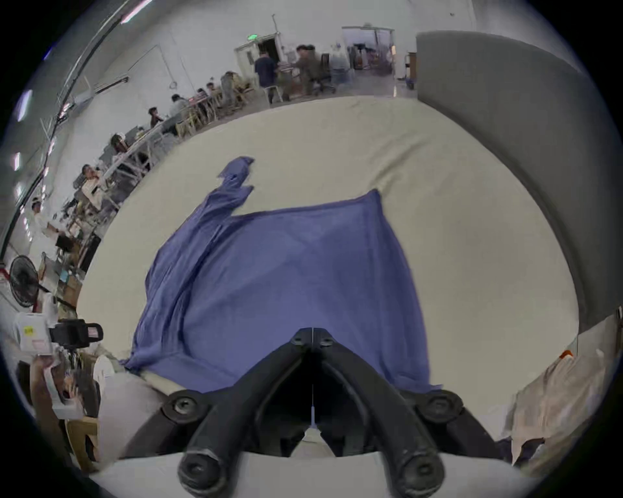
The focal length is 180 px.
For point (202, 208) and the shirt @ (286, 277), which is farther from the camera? point (202, 208)
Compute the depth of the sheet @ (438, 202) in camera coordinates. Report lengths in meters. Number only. 0.316
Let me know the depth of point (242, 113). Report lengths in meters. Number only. 3.250
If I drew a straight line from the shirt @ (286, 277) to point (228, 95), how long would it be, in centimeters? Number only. 510.2
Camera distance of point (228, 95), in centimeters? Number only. 312.8
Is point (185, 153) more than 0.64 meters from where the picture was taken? yes
